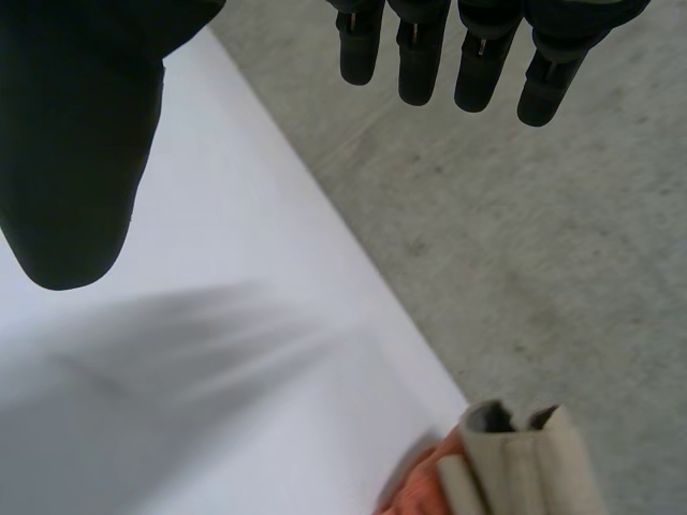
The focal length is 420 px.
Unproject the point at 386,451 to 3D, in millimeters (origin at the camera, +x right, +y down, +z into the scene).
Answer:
(43, 180, 385)

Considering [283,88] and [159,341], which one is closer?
[159,341]

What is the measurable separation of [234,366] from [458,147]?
0.469m

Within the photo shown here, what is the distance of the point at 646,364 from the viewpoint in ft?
1.752

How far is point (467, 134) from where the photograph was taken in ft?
2.006

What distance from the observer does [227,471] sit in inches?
9.15

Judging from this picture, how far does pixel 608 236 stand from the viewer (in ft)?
1.800

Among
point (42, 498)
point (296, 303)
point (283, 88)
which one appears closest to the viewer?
point (42, 498)

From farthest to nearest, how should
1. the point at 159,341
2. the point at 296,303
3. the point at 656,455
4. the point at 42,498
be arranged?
the point at 656,455, the point at 296,303, the point at 159,341, the point at 42,498

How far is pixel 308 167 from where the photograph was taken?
702mm

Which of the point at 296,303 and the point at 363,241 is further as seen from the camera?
the point at 363,241

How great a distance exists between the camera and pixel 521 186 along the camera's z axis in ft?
1.923

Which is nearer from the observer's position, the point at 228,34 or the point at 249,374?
the point at 249,374

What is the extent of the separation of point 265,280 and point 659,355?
50.1 centimetres

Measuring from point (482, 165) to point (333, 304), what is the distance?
0.979 ft

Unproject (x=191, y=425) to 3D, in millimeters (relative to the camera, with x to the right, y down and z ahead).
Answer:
(-82, 95, 233)

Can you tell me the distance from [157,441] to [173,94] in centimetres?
44.5

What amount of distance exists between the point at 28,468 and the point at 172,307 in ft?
0.419

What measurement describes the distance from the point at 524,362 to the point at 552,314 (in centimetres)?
7.6

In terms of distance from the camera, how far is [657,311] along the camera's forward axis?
529mm

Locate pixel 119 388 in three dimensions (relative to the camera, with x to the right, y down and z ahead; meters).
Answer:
(-0.112, 0.068, 0.213)

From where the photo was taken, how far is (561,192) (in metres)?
0.568

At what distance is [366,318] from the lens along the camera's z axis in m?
0.574
